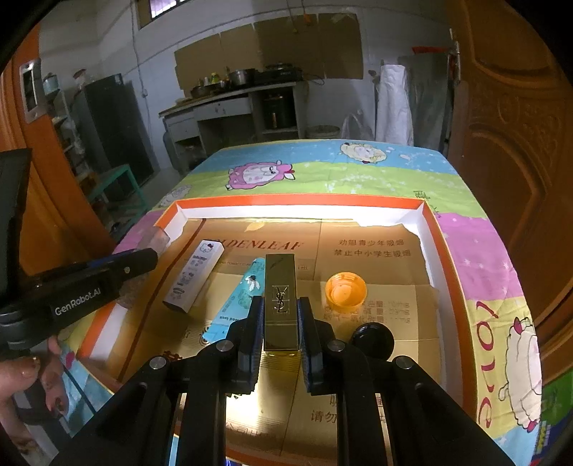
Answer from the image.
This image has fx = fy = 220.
**Question:** If you ran np.flipud on the photo, which side would the white Hello Kitty box near (193, 276) appear on, left or right?
**Answer:** left

**Question:** If this image were displayed mirrored, would the white Hello Kitty box near (193, 276) show up on the right or left half?
**Answer:** right

